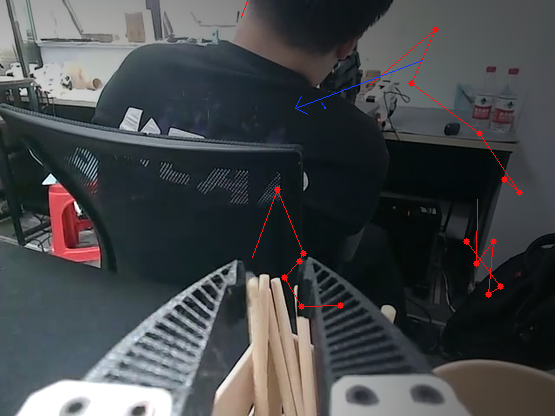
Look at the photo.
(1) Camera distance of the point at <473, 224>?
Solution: Depth: 39.9 inches.
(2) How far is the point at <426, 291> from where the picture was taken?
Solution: Somewhere near 41.0 inches.
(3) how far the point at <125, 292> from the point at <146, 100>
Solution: approx 9.1 inches
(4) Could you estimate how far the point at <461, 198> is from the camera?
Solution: I'd say 39.5 inches.
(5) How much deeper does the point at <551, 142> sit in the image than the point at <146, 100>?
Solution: I'd say 14.0 inches.
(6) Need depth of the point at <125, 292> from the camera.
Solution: 17.4 inches, roughly.
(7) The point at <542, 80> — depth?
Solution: Estimated at 32.9 inches.
